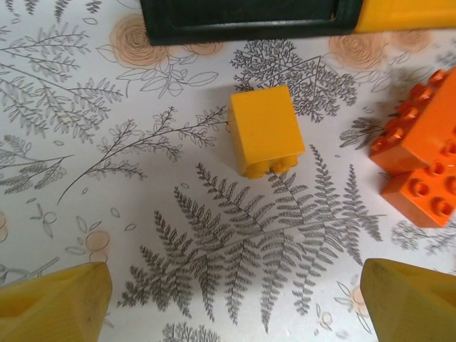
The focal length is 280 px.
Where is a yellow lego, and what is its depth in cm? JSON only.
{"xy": [266, 137], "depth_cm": 14.2}
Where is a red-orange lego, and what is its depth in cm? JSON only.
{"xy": [422, 194], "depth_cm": 15.5}
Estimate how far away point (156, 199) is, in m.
0.163
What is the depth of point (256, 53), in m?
0.186
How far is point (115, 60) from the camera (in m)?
0.178
